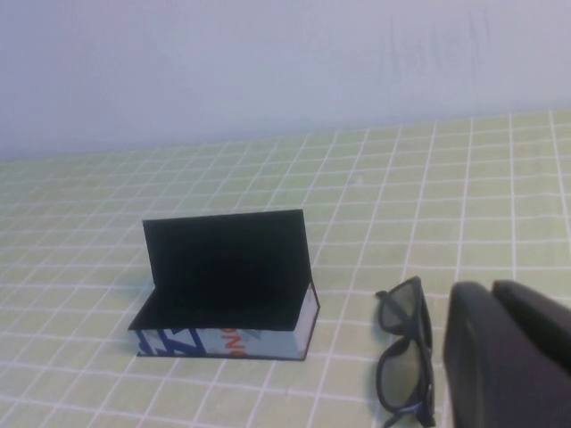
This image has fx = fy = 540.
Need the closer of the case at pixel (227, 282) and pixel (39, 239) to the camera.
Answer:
the case at pixel (227, 282)
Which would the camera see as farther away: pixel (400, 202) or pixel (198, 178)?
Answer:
pixel (198, 178)
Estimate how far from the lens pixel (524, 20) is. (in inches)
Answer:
25.6 inches
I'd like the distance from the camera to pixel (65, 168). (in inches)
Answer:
39.9 inches
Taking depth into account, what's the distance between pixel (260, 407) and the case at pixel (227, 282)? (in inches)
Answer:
4.8 inches
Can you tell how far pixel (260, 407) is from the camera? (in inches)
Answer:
17.5 inches
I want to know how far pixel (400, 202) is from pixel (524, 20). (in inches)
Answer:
10.4 inches
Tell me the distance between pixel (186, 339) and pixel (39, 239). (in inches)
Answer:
16.5 inches
